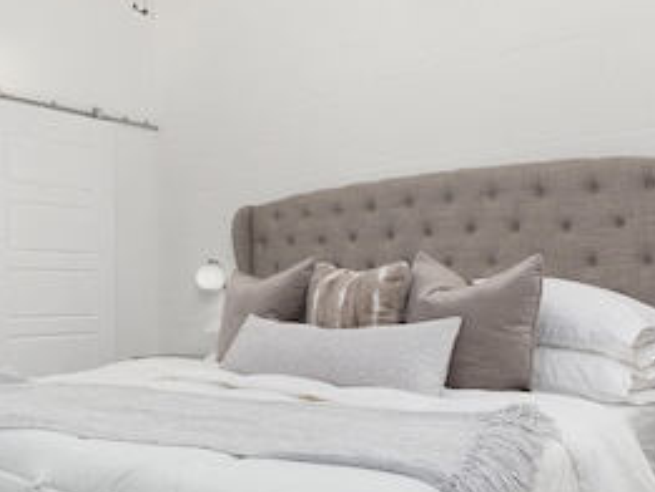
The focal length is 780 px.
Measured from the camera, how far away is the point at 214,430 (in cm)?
160

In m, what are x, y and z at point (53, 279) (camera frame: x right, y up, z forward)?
(-1.46, -0.18, 4.02)

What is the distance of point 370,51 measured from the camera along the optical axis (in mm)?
3654

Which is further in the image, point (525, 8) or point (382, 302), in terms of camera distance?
point (525, 8)

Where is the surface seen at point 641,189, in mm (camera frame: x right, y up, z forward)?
(1061, 184, 2788)

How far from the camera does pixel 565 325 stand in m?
2.52

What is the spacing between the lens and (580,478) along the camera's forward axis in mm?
1636

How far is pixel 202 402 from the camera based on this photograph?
1.98 metres

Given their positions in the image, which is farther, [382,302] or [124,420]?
[382,302]

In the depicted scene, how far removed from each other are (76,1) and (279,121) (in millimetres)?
1374

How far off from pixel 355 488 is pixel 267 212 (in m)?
2.77

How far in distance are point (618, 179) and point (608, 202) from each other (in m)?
0.08

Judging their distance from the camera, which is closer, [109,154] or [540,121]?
[540,121]

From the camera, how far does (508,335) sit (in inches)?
93.7

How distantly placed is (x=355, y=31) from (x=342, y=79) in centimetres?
22

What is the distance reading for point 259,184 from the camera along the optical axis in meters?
4.06

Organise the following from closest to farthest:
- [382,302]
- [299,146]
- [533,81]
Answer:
1. [382,302]
2. [533,81]
3. [299,146]

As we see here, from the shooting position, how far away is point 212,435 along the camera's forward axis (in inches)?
60.6

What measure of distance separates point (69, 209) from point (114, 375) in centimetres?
166

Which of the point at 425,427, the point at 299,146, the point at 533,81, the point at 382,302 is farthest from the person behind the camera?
the point at 299,146

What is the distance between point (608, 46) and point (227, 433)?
7.18ft

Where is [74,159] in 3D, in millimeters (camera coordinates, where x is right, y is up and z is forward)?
(-1384, 465, 4152)

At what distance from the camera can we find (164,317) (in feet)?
14.8
